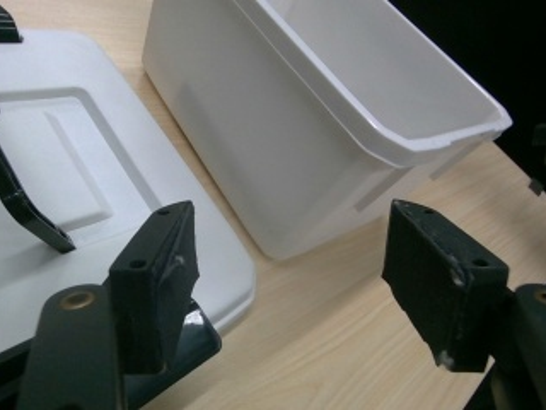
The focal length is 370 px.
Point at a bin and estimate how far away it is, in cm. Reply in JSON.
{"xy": [304, 128], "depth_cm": 19.6}
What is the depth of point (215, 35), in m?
0.234
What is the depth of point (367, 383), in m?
0.237
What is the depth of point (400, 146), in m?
0.160
